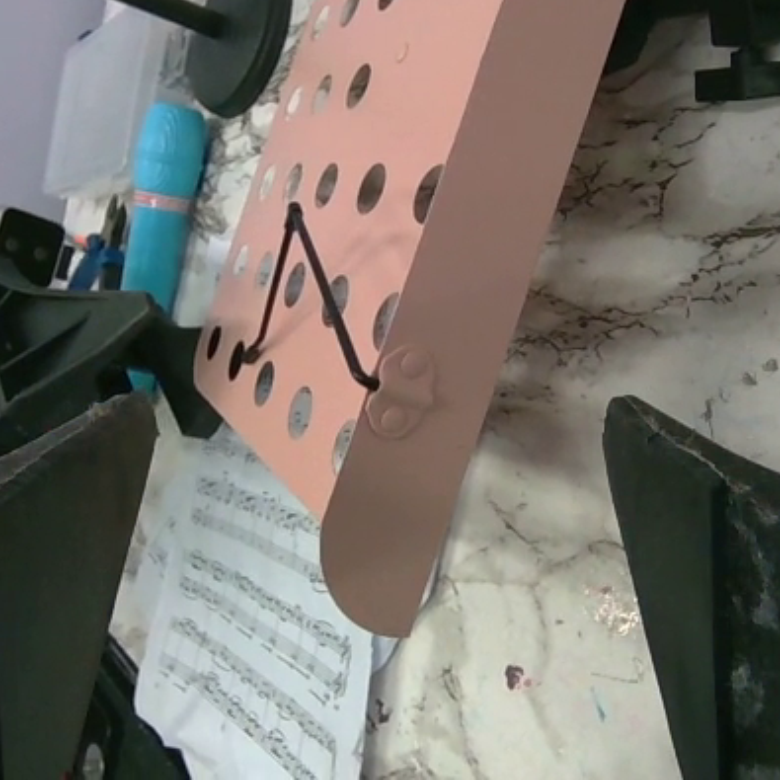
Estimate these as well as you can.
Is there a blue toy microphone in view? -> yep
